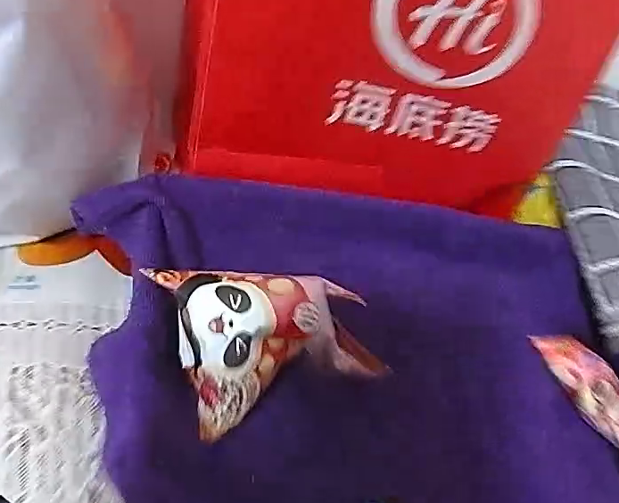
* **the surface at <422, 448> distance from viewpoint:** 10 inches.
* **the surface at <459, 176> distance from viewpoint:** 13 inches.
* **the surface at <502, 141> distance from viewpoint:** 12 inches.
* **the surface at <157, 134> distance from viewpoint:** 12 inches.
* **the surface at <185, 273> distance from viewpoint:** 9 inches.
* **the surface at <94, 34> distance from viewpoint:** 8 inches.
